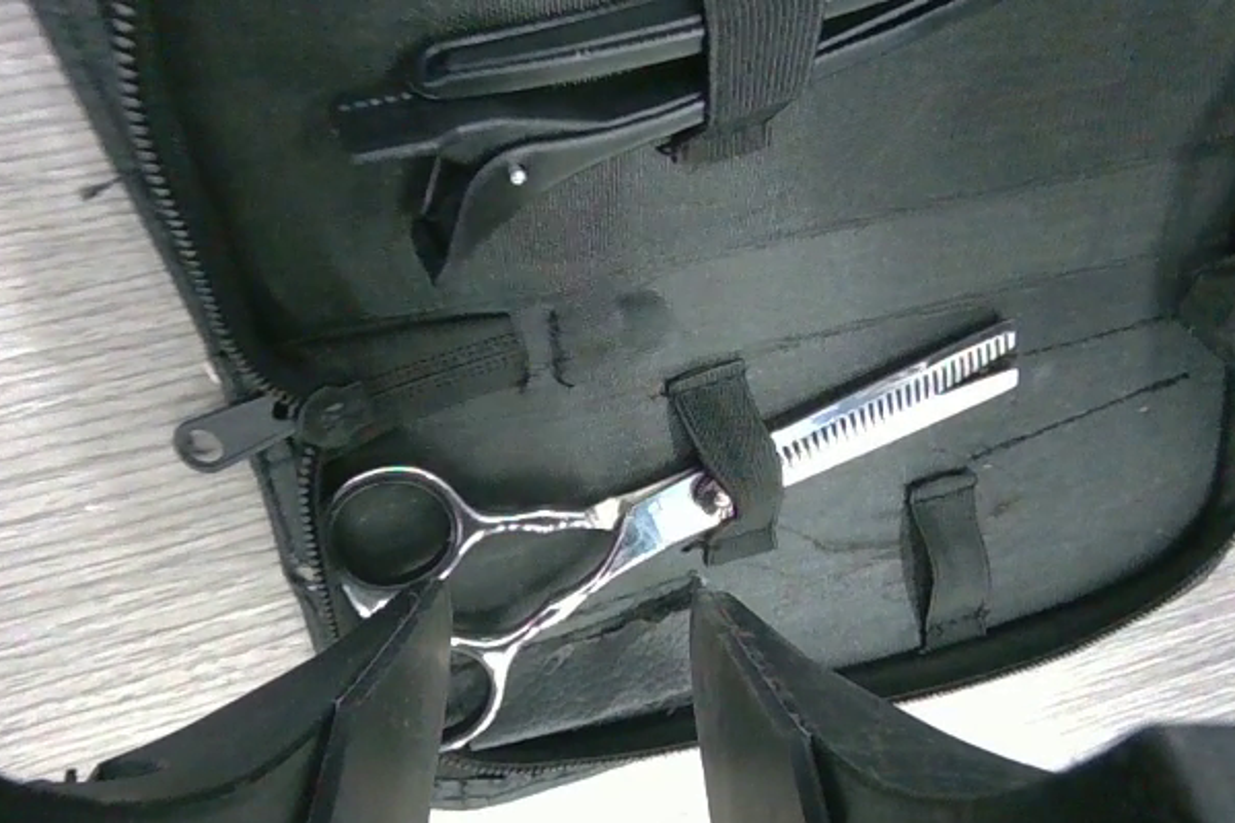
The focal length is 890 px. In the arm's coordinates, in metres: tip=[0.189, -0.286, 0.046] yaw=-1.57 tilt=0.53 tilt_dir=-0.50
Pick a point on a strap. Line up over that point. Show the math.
Strap: pixel (713, 402)
Where the gripper would land: (534, 550)
Error right in the image ≈ 0.034 m
Error up in the image ≈ 0.027 m
Image right, in the arm's axes = (cos(yaw), sin(yaw)) = (cos(-1.57), sin(-1.57)) = (0.001, -1.000)
Image up, in the arm's axes = (-sin(yaw), cos(yaw)) = (1.000, 0.001)
Move = error right · image right + error up · image up = 0.034 · (0.001, -1.000) + 0.027 · (1.000, 0.001) = (0.027, -0.034) m
New position = tip + move = (0.189, -0.286) + (0.027, -0.034) = (0.216, -0.320) m
Length of the move = √(0.027² + (-0.034)²) = 0.043 m
Lined up before the move (within 0.02 m)? 0.043 ≥ 0.02, so no
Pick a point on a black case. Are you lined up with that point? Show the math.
Black case: pixel (1059, 149)
Where the gripper would land: (534, 550)
Error right in the image ≈ 0.099 m
Error up in the image ≈ 0.071 m
Image right, in the arm's axes = (cos(yaw), sin(yaw)) = (cos(-1.57), sin(-1.57)) = (0.001, -1.000)
Image up, in the arm's axes = (-sin(yaw), cos(yaw)) = (1.000, 0.001)
Move = error right · image right + error up · image up = 0.099 · (0.001, -1.000) + 0.071 · (1.000, 0.001) = (0.071, -0.099) m
New position = tip + move = (0.189, -0.286) + (0.071, -0.099) = (0.260, -0.385) m
Length of the move = √(0.071² + (-0.099)²) = 0.122 m
Lined up (within 0.02 m)? 0.122 ≥ 0.02, so no
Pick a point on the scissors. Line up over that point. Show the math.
Scissors: pixel (657, 515)
Where the gripper would land: (534, 550)
Error right in the image ≈ 0.024 m
Error up in the image ≈ 0.006 m
Image right, in the arm's axes = (cos(yaw), sin(yaw)) = (cos(-1.57), sin(-1.57)) = (0.001, -1.000)
Image up, in the arm's axes = (-sin(yaw), cos(yaw)) = (1.000, 0.001)
Move = error right · image right + error up · image up = 0.024 · (0.001, -1.000) + 0.006 · (1.000, 0.001) = (0.006, -0.024) m
New position = tip + move = (0.189, -0.286) + (0.006, -0.024) = (0.195, -0.310) m
Length of the move = √(0.006² + (-0.024)²) = 0.025 m
Lined up before the move (within 0.02 m)? 0.025 ≥ 0.02, so no
